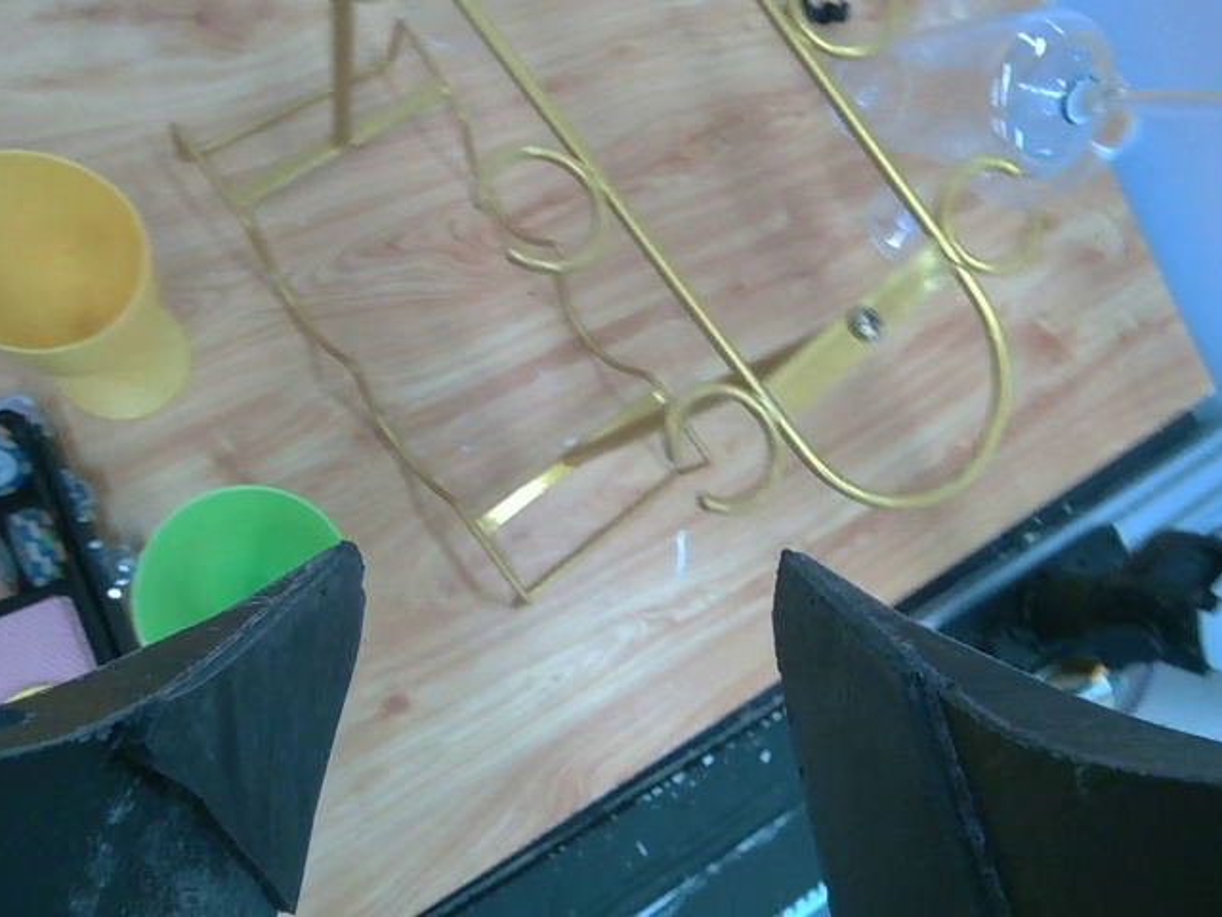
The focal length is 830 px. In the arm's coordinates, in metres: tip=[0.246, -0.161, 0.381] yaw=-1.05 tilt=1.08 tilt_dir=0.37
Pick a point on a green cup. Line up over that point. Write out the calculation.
Green cup: pixel (251, 530)
Going straight down, the gripper lands at: (392, 592)
Offset right in the picture: about -0.071 m
Offset up in the picture: about 0.022 m
Picture right, in the arm's axes = (cos(yaw), sin(yaw)) = (cos(-1.05), sin(-1.05)) = (0.498, -0.867)
Picture up, in the arm's axes = (-sin(yaw), cos(yaw)) = (0.867, 0.498)
Move = offset right * picture right + offset up * picture up = -0.071 * (0.498, -0.867) + 0.022 * (0.867, 0.498) = (-0.016, 0.073) m
Target = tip + move = (0.246, -0.161) + (-0.016, 0.073) = (0.230, -0.088) m
Distance to move = sqrt((-0.016)^2 + 0.073^2) = 0.075 m
Lined up before the move (within 0.02 m)? 0.075 >= 0.02, so no
